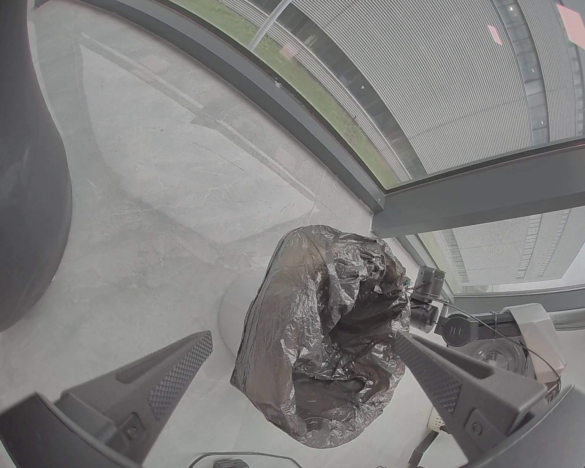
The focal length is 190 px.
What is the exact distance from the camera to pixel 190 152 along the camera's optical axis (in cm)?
31.8

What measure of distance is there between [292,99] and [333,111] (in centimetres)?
11.4

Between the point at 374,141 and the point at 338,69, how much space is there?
22.5 cm

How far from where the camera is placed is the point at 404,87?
32.9cm

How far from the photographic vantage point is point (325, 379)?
0.795 feet

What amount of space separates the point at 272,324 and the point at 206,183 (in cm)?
28.6

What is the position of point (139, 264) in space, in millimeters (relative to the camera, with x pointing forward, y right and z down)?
(253, -235, 44)

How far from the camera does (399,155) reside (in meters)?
0.507

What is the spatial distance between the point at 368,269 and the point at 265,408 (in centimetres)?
14.7

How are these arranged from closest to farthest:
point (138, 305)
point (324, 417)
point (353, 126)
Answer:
1. point (324, 417)
2. point (138, 305)
3. point (353, 126)

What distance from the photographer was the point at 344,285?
0.152 meters

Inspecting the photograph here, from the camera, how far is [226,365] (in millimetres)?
310

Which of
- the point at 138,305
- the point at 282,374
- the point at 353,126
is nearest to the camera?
the point at 282,374

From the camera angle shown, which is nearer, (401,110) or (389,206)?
(401,110)

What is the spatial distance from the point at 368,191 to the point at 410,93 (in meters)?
0.314

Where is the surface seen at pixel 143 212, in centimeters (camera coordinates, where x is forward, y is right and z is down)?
(26.4, -23.5, -3.6)

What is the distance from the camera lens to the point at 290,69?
1.275 feet

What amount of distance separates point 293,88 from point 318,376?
614 millimetres

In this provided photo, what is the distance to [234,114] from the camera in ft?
1.240

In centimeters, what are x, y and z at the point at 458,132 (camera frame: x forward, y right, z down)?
(35.3, 40.6, -25.7)

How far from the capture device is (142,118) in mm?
264

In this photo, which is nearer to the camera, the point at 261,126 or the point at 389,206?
the point at 261,126

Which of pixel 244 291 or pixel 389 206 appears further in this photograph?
pixel 389 206
